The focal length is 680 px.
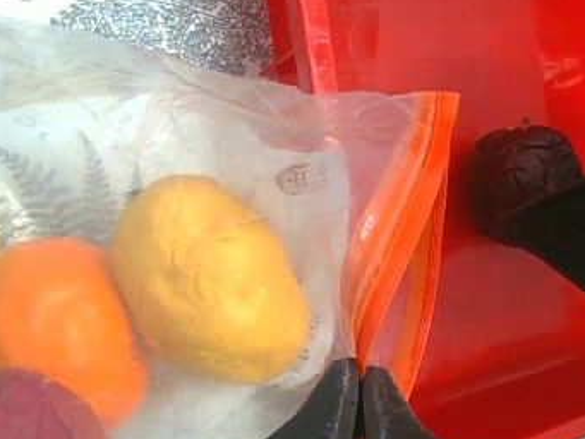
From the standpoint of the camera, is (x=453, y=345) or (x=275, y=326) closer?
(x=275, y=326)

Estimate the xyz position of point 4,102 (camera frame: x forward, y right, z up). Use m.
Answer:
(0.317, -0.125, 0.051)

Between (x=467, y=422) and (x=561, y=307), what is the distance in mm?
126

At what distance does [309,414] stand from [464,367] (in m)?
0.321

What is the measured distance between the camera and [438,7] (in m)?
0.407

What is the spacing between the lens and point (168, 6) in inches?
13.71

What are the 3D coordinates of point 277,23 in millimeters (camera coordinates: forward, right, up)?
(353, -7, 98)

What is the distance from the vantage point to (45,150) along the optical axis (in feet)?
1.057

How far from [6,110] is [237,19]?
121 mm

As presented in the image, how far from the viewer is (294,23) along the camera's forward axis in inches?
11.73

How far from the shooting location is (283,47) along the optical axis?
13.67 inches

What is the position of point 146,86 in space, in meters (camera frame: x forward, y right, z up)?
(0.341, -0.069, 0.063)

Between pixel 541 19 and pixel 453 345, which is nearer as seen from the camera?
pixel 453 345

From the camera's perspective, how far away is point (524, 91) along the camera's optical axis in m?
0.432

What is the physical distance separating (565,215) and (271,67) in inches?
6.59

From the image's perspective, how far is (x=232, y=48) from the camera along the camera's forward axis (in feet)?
1.182

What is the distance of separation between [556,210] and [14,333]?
243 millimetres

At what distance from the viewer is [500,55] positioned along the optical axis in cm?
42.5

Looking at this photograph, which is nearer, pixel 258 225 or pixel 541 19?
pixel 258 225

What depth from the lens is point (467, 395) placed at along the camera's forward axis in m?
0.399

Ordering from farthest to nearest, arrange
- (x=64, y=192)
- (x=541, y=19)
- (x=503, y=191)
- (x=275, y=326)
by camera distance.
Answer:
(x=541, y=19), (x=503, y=191), (x=64, y=192), (x=275, y=326)

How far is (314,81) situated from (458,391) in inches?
8.48

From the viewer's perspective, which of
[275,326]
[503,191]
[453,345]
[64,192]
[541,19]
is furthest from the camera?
[541,19]
